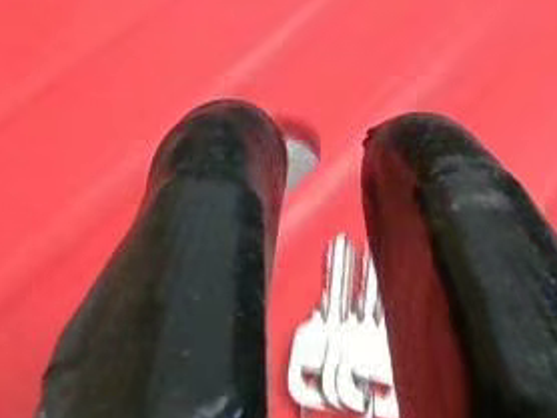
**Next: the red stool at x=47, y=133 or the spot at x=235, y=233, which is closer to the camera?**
spot at x=235, y=233

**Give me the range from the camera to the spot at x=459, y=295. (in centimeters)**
6.3

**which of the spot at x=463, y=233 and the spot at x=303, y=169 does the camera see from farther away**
spot at x=303, y=169

